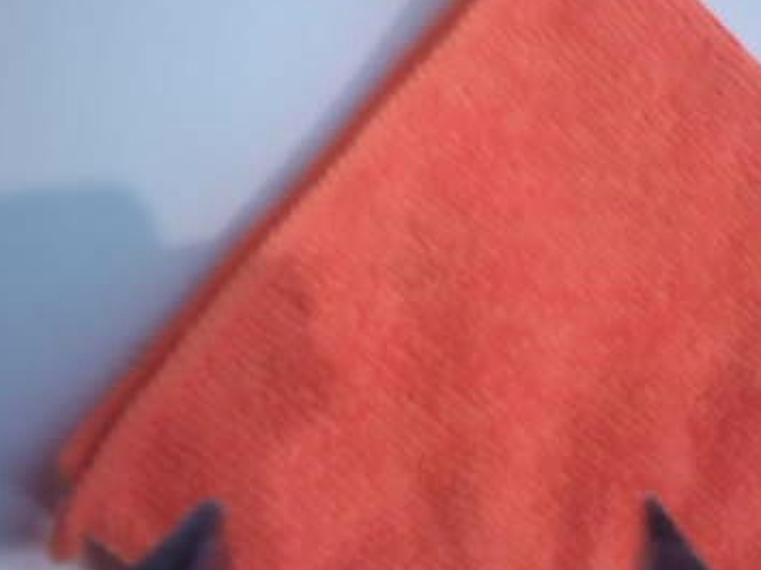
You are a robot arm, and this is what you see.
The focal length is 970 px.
### if the hand moves 20 centimetres straight ahead, does it still fall short of the bright orange rag at (581, 280)
no

### Give the lateral move that would center the gripper on the bright orange rag at (581, 280). Reply in plain English.
The left/right displacement of the bright orange rag at (581, 280) relative to the tool tip is 2.0 centimetres to the right.

